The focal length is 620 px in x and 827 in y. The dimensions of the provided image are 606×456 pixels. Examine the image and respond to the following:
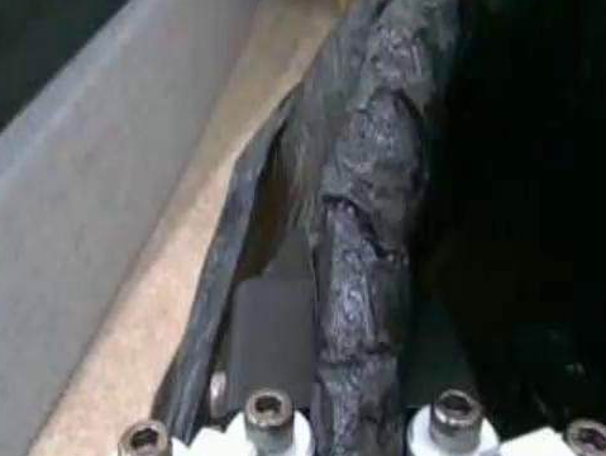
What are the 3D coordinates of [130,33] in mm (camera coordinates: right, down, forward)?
(-185, -156, 659)

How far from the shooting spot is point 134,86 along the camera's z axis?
26.43 inches

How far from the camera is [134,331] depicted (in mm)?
629

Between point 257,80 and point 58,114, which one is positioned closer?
point 58,114

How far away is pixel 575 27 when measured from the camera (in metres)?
0.18

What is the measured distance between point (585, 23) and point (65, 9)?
1.691ft

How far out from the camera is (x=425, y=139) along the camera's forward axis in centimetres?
10.6

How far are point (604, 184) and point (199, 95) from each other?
0.66 m

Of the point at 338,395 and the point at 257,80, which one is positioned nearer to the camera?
the point at 338,395

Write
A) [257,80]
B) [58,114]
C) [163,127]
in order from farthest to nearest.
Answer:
[257,80] → [163,127] → [58,114]

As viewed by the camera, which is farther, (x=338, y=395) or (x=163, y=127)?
(x=163, y=127)

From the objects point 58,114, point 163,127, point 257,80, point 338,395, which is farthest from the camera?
point 257,80

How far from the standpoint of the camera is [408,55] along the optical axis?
0.11 meters

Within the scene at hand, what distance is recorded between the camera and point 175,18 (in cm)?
74.9

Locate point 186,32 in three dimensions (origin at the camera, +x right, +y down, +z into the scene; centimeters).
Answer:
(-14.7, -18.3, 77.6)

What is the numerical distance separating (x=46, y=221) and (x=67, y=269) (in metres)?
0.04

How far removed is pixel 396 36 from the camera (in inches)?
4.22

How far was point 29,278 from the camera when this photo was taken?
0.54 m

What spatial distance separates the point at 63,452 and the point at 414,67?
20.96 inches

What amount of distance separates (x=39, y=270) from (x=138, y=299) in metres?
0.12

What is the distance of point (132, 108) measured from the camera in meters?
0.67

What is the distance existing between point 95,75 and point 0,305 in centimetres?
19.6

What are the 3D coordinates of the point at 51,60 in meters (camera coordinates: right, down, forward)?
(-0.237, -0.118, 0.573)
